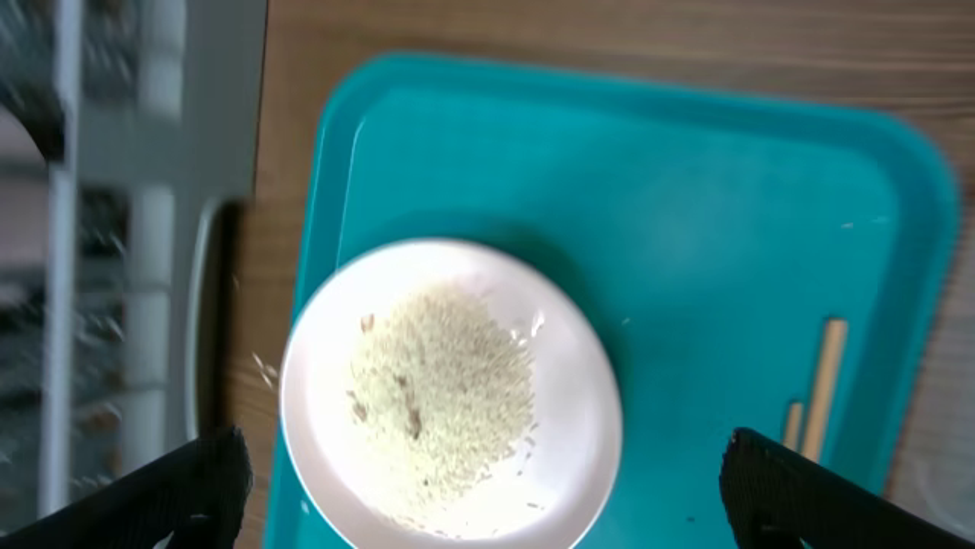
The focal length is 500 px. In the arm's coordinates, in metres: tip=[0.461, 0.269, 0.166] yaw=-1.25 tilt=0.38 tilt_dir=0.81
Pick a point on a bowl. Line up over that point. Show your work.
Bowl: pixel (533, 508)
Where the gripper would land: (544, 310)
Error right in the picture ≈ -0.005 m
Error up in the picture ≈ -0.109 m
Picture right, in the arm's axes = (cos(yaw), sin(yaw)) = (cos(-1.25), sin(-1.25)) = (0.315, -0.949)
Picture up, in the arm's axes = (-sin(yaw), cos(yaw)) = (0.949, 0.315)
Move = error right × picture right + error up × picture up = -0.005 × (0.315, -0.949) + (-0.109) × (0.949, 0.315) = (-0.105, -0.030) m
Goal = tip + move = (0.461, 0.269) + (-0.105, -0.030) = (0.356, 0.239) m
Distance to move = √((-0.105)² + (-0.030)²) = 0.109 m
Lined up before moving (within 0.02 m)? 0.109 ≥ 0.02, so no
